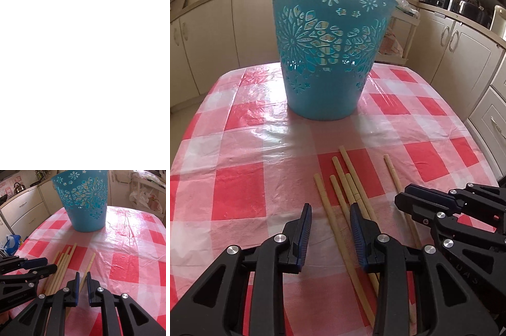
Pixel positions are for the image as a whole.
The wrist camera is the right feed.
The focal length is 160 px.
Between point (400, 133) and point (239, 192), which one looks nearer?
point (239, 192)

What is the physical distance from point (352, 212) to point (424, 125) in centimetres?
19.5

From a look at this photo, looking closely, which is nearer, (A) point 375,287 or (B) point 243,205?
(A) point 375,287

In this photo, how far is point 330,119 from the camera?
189mm

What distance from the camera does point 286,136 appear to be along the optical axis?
168 millimetres

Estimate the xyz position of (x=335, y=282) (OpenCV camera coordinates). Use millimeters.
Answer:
(-1, 88, 100)

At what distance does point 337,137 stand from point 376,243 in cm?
12.9

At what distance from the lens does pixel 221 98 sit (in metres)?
0.190

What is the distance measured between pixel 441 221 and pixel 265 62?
3.572 feet

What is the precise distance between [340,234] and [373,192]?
0.051 m

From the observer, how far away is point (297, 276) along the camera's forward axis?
0.098 meters

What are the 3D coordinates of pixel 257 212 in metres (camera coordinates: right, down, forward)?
(-0.068, 0.038, 0.119)

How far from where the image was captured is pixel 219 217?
0.352ft

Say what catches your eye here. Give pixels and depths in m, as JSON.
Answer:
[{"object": "blue perforated basket", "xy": [330, 57], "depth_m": 0.115}]

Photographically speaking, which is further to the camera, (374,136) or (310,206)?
(374,136)

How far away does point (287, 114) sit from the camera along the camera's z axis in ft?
0.617

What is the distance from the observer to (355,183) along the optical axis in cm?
14.8

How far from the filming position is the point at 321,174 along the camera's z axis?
15.0 cm
